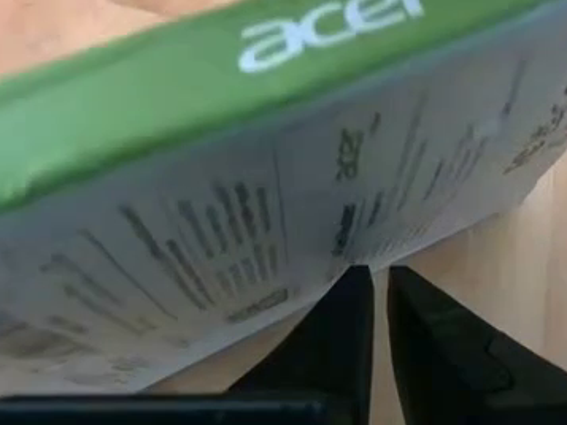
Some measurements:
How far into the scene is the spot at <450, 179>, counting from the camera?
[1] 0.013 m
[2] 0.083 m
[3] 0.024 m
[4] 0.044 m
2
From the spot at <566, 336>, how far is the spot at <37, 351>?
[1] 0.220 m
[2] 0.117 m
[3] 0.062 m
2
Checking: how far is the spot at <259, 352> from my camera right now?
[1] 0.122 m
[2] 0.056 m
1
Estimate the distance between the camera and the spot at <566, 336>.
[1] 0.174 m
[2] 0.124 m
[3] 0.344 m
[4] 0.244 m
2
